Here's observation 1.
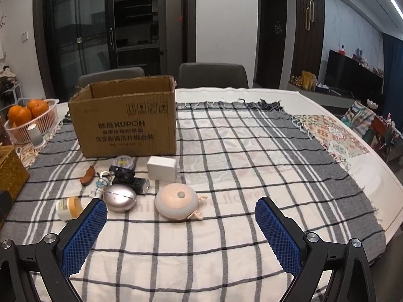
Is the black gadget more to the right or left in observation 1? left
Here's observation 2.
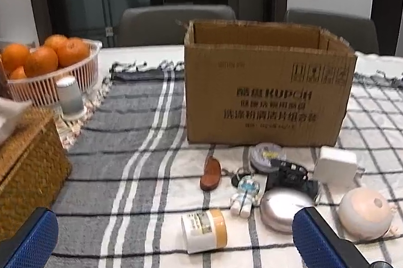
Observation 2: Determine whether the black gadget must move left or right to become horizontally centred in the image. left
